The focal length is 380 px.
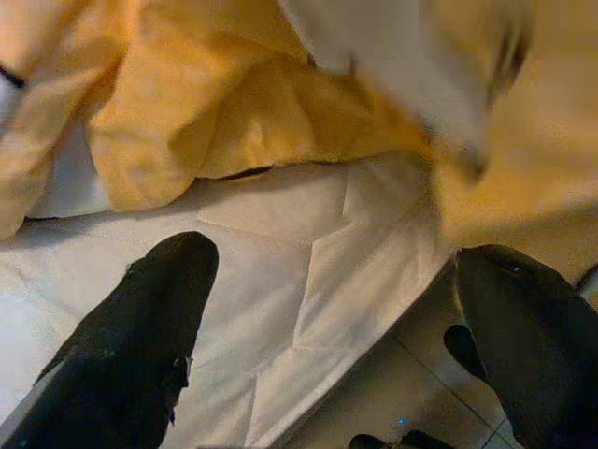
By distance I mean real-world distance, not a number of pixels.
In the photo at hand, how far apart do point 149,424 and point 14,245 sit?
0.913 feet

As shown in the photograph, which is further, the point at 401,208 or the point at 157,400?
the point at 401,208

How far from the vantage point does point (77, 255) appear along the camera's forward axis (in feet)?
0.90

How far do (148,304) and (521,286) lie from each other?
0.07 m

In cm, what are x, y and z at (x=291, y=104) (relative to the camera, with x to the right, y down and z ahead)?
(-0.7, -8.4, 26.6)

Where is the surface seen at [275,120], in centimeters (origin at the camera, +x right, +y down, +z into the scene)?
(-1.8, -7.2, 26.4)

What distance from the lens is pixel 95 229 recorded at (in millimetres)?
279

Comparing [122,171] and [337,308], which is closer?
[122,171]

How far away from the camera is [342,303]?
1.130ft

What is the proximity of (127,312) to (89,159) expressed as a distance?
0.22 metres

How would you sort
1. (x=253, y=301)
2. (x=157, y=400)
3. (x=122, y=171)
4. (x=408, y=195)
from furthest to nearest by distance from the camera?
(x=408, y=195), (x=253, y=301), (x=122, y=171), (x=157, y=400)

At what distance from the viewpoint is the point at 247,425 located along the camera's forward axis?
30.1 centimetres

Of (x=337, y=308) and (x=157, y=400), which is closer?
(x=157, y=400)

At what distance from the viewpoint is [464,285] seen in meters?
0.10

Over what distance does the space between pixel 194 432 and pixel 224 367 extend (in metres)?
0.06

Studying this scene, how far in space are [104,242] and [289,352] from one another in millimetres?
173

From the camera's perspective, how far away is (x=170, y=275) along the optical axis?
3.04 inches

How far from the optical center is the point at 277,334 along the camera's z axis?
1.059ft

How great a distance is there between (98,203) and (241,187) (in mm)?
100

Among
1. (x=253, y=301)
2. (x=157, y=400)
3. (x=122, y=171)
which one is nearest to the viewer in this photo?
(x=157, y=400)

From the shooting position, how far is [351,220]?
327mm

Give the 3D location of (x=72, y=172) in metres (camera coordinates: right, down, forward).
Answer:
(-0.152, -0.035, 0.253)

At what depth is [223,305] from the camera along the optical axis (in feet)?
0.93
